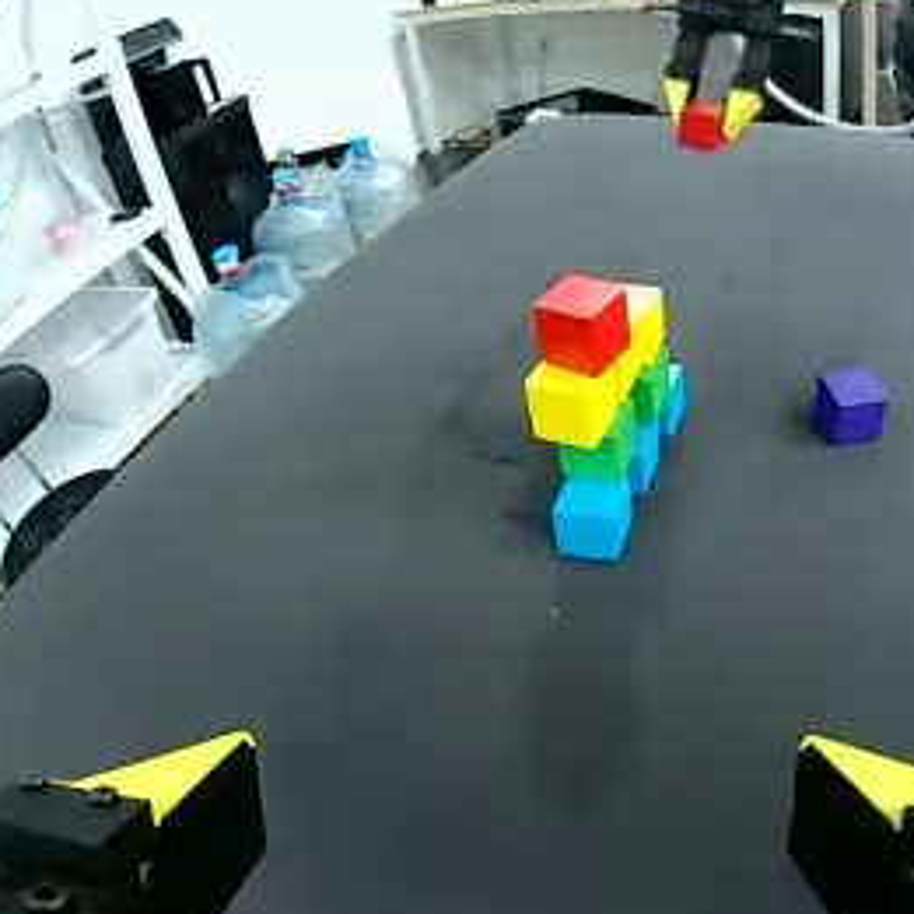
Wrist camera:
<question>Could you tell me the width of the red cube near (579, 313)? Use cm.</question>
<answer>4.0 cm</answer>
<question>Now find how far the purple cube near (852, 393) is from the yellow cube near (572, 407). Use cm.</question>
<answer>16.9 cm</answer>
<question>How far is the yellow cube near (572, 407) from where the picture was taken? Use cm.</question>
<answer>31.5 cm</answer>
